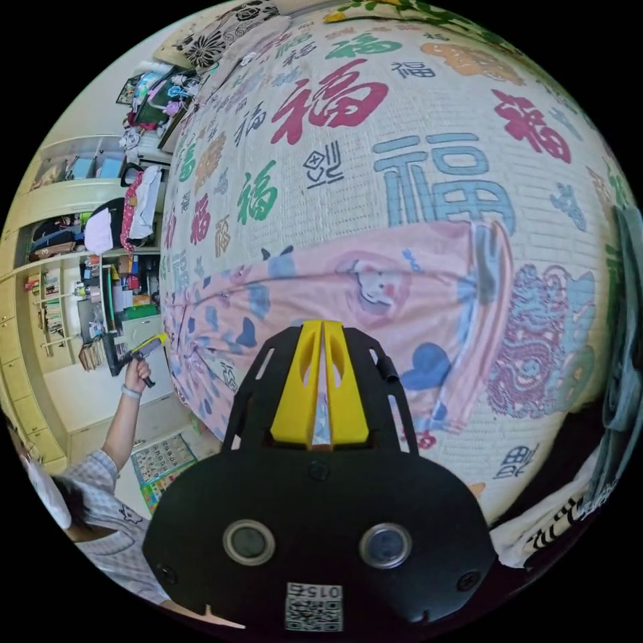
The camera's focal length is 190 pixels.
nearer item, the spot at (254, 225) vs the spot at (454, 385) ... The spot at (454, 385).
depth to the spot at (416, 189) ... 0.14 m.
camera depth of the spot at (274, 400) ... 0.07 m.
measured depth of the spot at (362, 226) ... 0.17 m.
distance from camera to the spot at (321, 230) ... 0.19 m.
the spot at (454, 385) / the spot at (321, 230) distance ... 0.21 m.
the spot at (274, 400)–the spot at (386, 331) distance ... 0.14 m.
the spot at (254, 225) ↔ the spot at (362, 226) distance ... 0.17 m.
